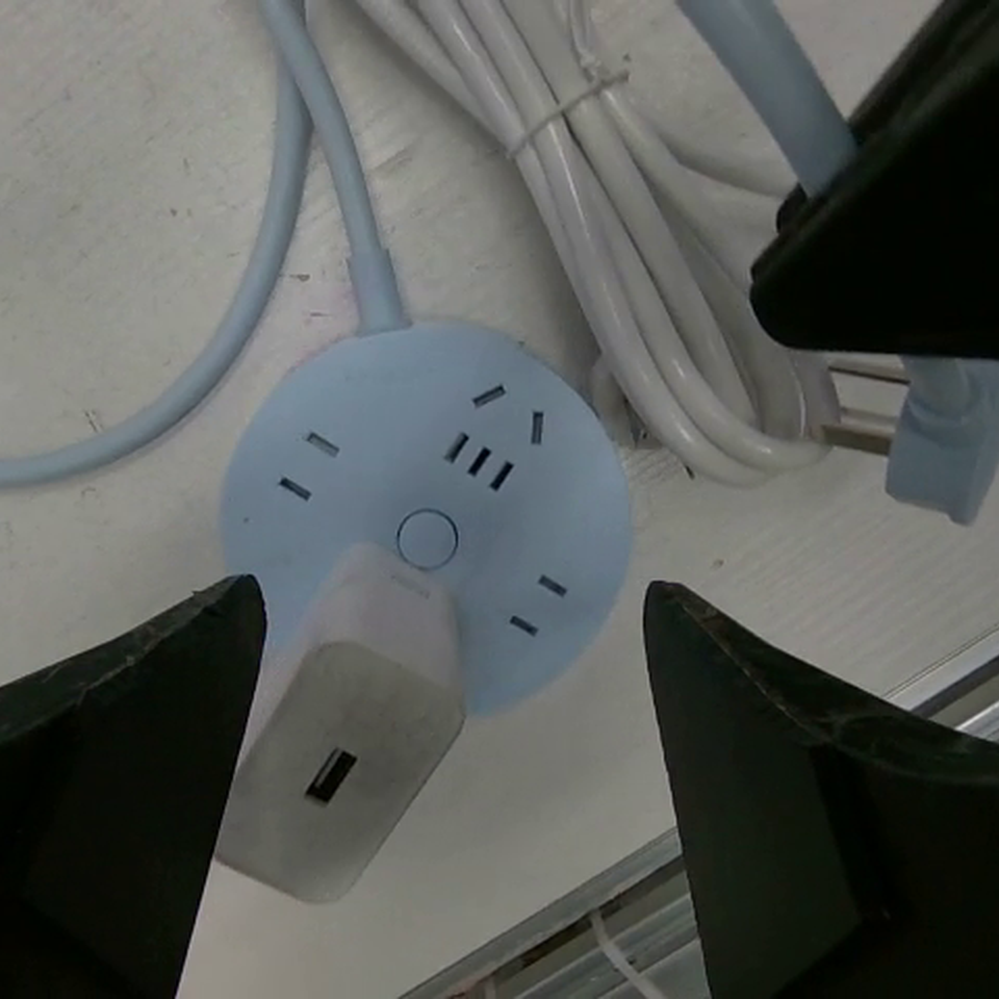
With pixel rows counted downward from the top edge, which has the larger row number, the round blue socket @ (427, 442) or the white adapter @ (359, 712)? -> the white adapter
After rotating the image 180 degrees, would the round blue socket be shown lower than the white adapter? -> yes
